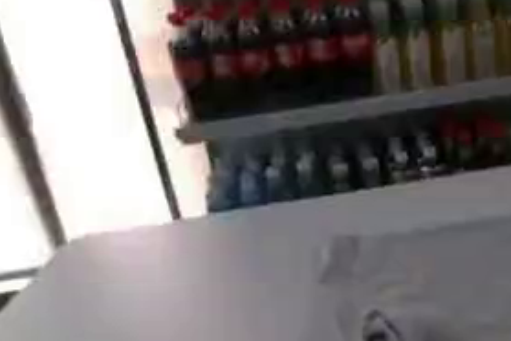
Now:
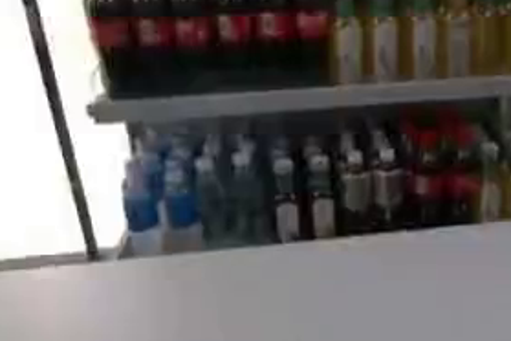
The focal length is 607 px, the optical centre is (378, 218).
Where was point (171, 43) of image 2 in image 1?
[239, 72]
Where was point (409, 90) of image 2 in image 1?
[445, 94]
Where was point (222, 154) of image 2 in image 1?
[287, 164]
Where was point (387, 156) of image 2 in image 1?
[430, 154]
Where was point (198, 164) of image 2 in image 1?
[268, 173]
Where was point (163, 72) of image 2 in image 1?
[235, 97]
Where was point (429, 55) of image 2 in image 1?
[459, 62]
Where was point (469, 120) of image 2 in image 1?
[502, 117]
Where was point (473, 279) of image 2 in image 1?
[458, 205]
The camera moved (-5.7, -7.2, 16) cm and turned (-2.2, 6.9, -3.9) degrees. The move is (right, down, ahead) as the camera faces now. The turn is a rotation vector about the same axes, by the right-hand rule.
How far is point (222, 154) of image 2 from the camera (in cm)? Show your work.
Match in image 1: (287, 164)
Lens distortion: small
Without the rotation = (287, 164) rotated by (2.2, -6.9, 3.9) degrees = (215, 130)
Shift in y = 130 - 154 = -24 px
Pixels from centre = 130 - 218 = -88 px
Depth = (focal length * move down - pixels from centre * move ahead) / shift = (607 * (-7.2) - (-88) * 16) / (-24) = (-4370.4 - (-1408)) / (-24) = -2962.4 / (-24) = 123.4 cm
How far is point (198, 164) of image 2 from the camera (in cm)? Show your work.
Match in image 1: (268, 173)
Lens distortion: small
Without the rotation = (268, 173) rotated by (2.2, -6.9, 3.9) degrees = (194, 138)
Shift in y = 138 - 164 = -26 px
Pixels from centre = 138 - 218 = -80 px
Depth = (focal length * move down - pixels from centre * move ahead) / shift = (607 * (-7.2) - (-80) * 16) / (-26) = (-4370.4 - (-1280)) / (-26) = -3090.4 / (-26) = 118.9 cm
